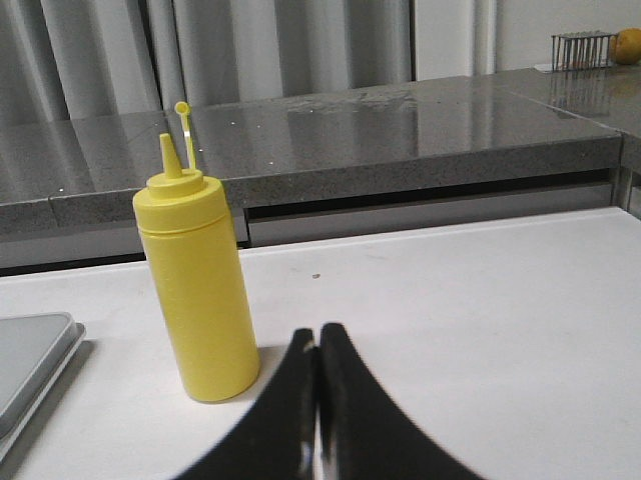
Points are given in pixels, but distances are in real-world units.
Euclidean the spot at pixel 588,390–the spot at pixel 19,286 ... 23.7in
estimated depth of the spot at pixel 588,390 ... 13.7in
the spot at pixel 19,286 depth from viewpoint ... 23.5in
